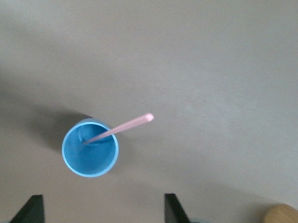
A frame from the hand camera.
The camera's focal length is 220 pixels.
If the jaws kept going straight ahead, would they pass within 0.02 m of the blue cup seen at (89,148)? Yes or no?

No.

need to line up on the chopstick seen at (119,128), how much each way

Right 0.012 m, up 0.027 m.

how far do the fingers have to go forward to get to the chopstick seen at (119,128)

0.150 m.

